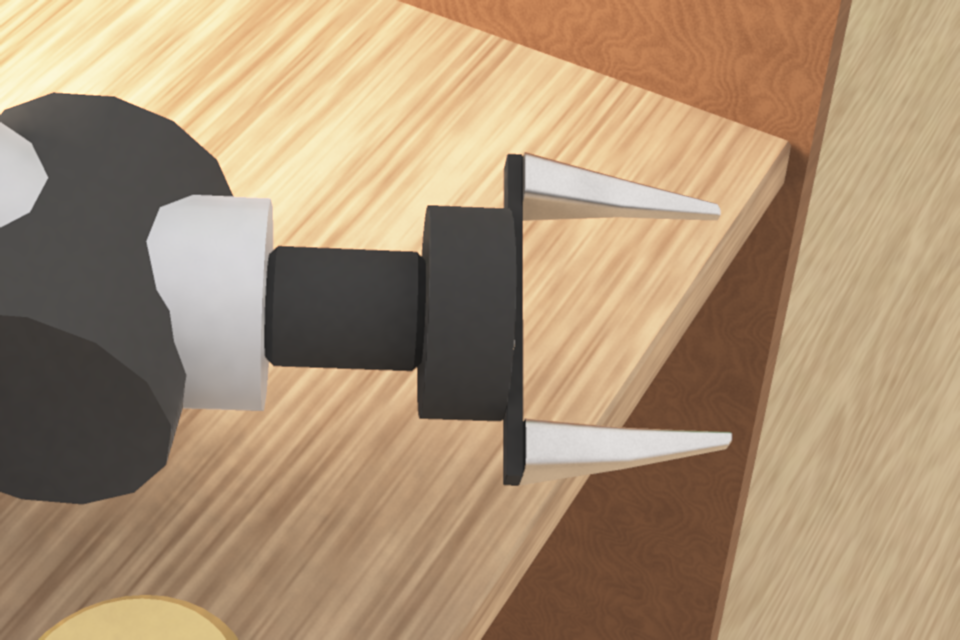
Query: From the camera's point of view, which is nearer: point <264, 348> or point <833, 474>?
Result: point <264, 348>
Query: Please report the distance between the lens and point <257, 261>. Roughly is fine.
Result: ~0.6 metres
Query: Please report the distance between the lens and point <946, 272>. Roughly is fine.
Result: ~1.7 metres
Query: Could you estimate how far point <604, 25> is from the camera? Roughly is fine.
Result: ~0.8 metres
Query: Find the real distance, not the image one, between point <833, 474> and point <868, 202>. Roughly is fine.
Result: ~0.4 metres
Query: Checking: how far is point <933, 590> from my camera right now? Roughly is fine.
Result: ~1.4 metres
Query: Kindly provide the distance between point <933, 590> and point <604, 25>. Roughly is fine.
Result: ~0.8 metres
